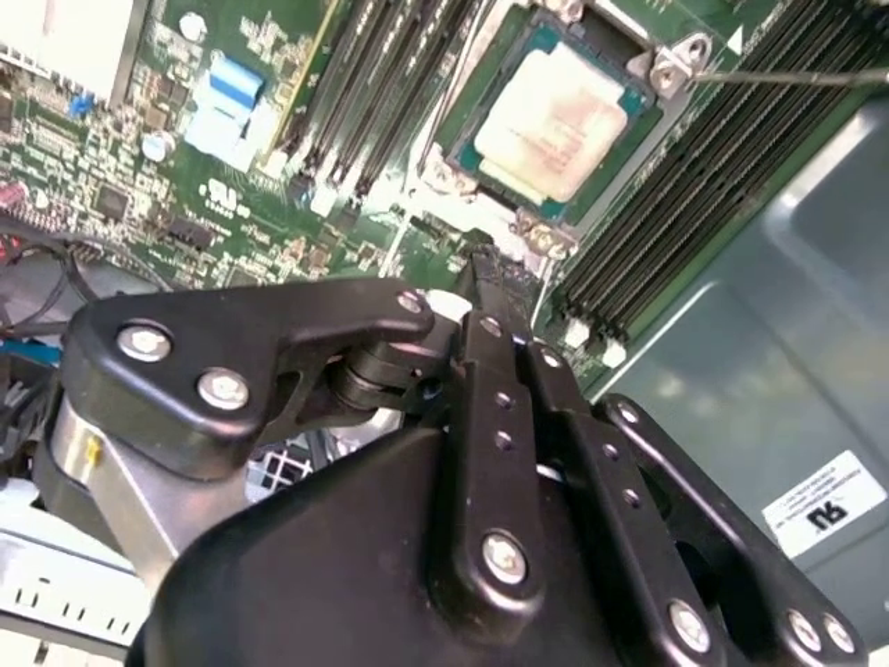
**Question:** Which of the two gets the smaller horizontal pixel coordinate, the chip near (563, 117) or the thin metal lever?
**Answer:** The chip

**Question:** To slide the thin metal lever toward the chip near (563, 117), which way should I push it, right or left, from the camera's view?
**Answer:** Left

